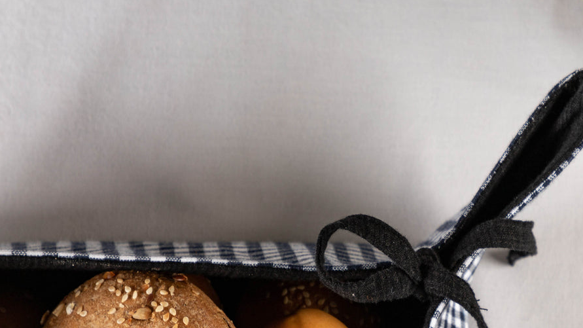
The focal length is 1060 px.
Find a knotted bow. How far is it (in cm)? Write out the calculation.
Location: (426, 267)
Edge pixels: (315, 257), (534, 254)
Size in the image = √((534 − 315)² + (257 − 254)²) = 219 px
True size ≈ 9.8 cm
Distance = focal length × true size ÷ size in the image = 1060 × 9.8 ÷ 219 = 47.4 cm
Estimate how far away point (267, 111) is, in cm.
58.2
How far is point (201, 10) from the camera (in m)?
0.585
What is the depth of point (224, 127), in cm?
57.7
